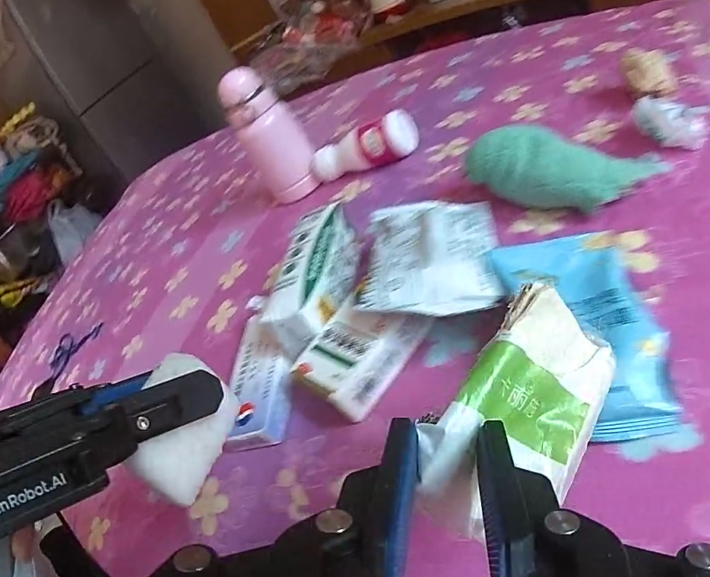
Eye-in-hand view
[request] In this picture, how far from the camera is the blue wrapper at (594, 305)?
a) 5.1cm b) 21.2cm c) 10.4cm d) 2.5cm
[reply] b
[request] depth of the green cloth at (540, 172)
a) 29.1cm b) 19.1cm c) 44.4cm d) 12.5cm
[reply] a
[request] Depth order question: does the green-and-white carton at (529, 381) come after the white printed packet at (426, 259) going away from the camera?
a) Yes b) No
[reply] b
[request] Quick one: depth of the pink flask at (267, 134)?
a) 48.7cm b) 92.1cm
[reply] a
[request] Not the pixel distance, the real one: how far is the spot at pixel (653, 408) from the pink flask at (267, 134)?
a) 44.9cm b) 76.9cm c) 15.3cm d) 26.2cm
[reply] a
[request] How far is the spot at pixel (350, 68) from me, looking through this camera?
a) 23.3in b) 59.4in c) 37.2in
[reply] b
